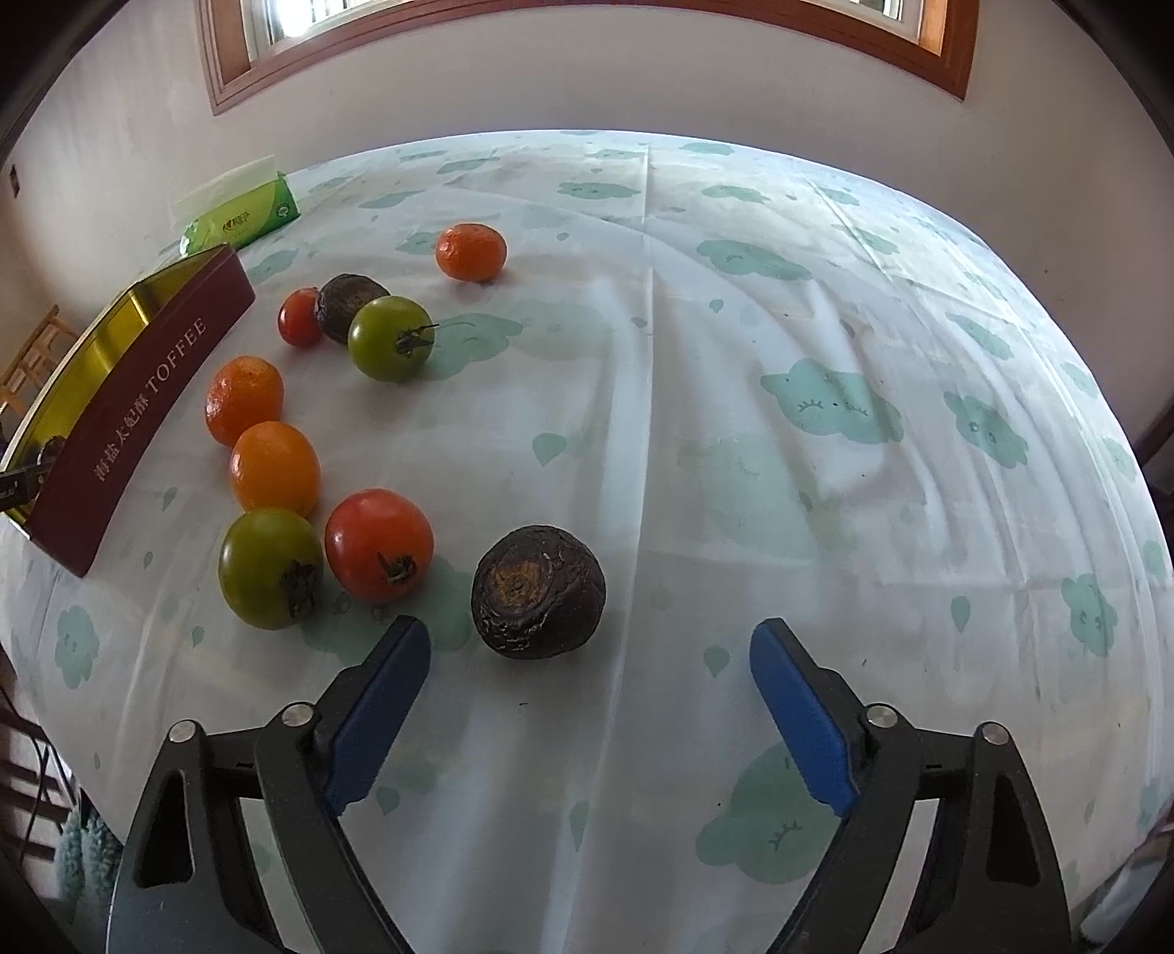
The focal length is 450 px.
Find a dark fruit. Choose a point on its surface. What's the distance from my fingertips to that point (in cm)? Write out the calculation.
Where the fingertips would meet: pixel (593, 622), depth: about 12.9 cm
Dark fruit: pixel (540, 591), depth: about 10.6 cm
Ahead = object depth - fingertip depth = 10.6 - 12.9 = -2.3 cm
Right of the fingertips: about -1.3 cm
Down from the fingertips: about -1.4 cm
Straight-line distance = sqrt(ahead^2 + right^2 + down^2) = sqrt((-2.3)^2 + (-1.3)^2 + (-1.4)^2) = 3.0 cm
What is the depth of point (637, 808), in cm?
9.6
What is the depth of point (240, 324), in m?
0.221
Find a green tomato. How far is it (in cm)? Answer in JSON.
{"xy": [271, 555], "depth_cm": 10.2}
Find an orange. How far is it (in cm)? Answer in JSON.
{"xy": [275, 461], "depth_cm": 12.3}
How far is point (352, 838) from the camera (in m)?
0.087
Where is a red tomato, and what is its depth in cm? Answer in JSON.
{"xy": [376, 534], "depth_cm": 11.0}
